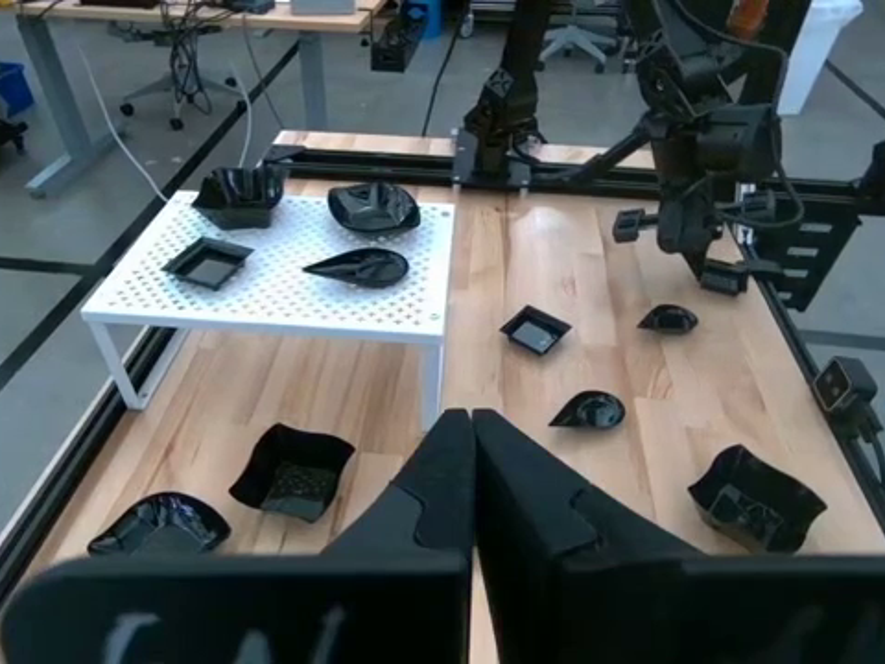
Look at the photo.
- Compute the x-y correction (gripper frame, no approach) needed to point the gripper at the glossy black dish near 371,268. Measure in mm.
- Move 55 millimetres to the left and 70 millimetres down.
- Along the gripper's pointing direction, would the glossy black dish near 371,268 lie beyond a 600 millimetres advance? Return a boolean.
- false
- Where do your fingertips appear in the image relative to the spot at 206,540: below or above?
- In the image, the fingertips are above the spot at 206,540.
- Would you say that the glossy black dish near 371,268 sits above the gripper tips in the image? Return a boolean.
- True.
